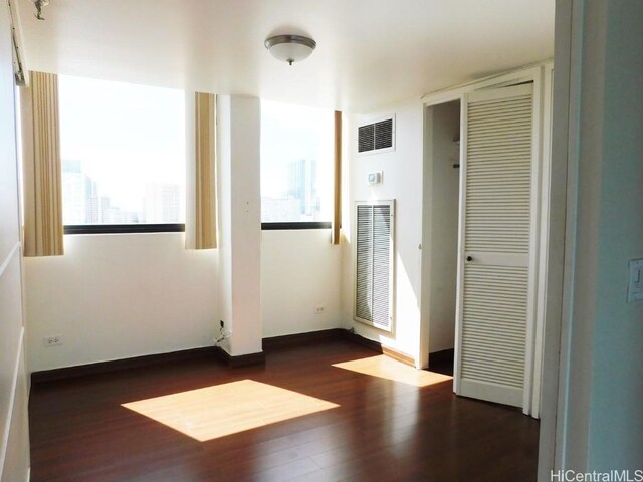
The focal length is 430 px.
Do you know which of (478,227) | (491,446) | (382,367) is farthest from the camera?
(382,367)

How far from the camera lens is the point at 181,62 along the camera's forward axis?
2.96m

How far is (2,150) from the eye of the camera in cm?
127

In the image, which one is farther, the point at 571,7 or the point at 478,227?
the point at 478,227

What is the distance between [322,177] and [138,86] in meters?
2.06

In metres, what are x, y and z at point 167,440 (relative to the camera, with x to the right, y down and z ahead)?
(-0.95, 1.23, 2.64)

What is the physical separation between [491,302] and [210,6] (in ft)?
8.73

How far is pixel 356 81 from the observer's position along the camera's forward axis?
133 inches

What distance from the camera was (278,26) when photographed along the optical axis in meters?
2.38

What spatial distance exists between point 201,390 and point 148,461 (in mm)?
992

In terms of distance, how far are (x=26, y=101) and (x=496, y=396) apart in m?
4.19

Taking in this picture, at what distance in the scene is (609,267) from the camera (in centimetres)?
108

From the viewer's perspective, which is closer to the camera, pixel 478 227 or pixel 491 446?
pixel 491 446

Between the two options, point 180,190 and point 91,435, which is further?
point 180,190

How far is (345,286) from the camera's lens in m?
4.97

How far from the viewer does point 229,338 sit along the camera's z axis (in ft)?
13.1

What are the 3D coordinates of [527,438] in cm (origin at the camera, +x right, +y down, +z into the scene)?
(129, 124, 269)

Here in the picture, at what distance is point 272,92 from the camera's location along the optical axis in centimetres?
372

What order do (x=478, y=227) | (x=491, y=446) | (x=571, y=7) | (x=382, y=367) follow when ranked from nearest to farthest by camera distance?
(x=571, y=7), (x=491, y=446), (x=478, y=227), (x=382, y=367)

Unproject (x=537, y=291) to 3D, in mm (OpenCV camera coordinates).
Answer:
(1486, 350, 2959)

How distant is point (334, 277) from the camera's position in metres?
4.96

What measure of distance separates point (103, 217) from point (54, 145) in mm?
693

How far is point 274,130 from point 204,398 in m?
2.75
